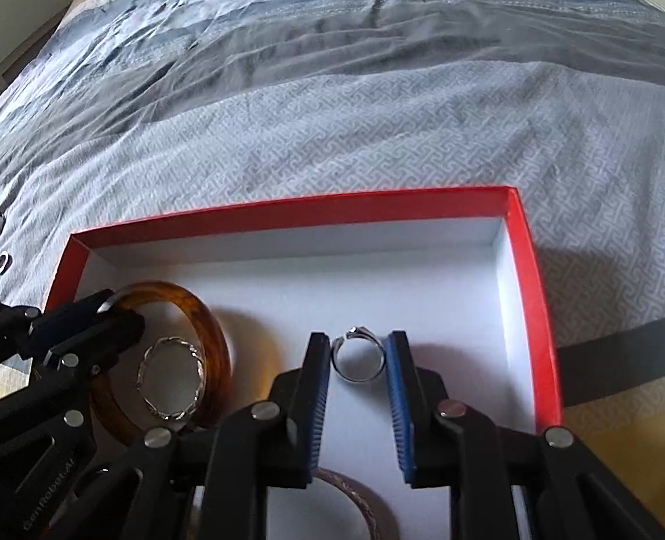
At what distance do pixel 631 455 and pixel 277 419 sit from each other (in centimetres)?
12.6

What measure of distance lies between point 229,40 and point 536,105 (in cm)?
29.9

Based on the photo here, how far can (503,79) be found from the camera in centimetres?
17.8

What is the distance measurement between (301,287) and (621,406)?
0.450 ft

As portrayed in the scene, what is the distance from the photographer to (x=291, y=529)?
10.5cm

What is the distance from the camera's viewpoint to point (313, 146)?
0.181 metres

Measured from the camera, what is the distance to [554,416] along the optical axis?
0.246 feet

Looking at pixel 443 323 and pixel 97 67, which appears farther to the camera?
pixel 97 67

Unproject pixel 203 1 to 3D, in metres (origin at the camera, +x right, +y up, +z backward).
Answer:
(-0.226, 0.438, -0.438)

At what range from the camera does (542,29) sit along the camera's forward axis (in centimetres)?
21.7

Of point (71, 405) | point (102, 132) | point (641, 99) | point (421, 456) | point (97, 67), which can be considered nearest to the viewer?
point (421, 456)

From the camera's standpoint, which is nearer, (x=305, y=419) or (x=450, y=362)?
(x=305, y=419)

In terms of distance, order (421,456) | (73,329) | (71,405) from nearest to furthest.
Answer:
1. (421,456)
2. (71,405)
3. (73,329)

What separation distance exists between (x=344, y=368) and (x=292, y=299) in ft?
0.116

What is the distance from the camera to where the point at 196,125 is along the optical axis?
22.3 cm

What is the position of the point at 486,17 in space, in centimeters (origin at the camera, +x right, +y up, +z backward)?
(13.4, 22.5, -23.8)

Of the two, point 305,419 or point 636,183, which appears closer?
point 305,419

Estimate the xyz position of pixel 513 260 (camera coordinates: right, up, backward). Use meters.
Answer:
(0.062, 0.003, -0.112)

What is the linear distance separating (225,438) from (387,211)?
8.8cm

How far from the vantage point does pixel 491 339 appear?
0.121 metres

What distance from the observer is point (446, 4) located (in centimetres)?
26.4

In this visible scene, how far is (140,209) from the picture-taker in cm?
19.4

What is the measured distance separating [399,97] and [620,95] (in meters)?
0.161
